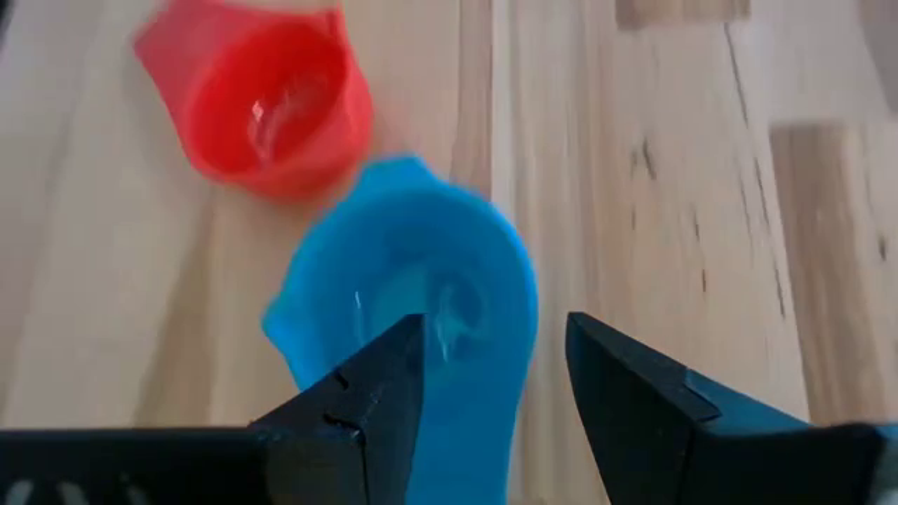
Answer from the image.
Sorting the pink cup seen at (260, 98) and the teal cup seen at (423, 300) by pixel x in descending order, which comes first, the teal cup seen at (423, 300) or the pink cup seen at (260, 98)?
The teal cup.
If the teal cup seen at (423, 300) and the pink cup seen at (260, 98) exchange spots in this image, where does the pink cup seen at (260, 98) sit relative to the teal cup seen at (423, 300), left or right?
Right.
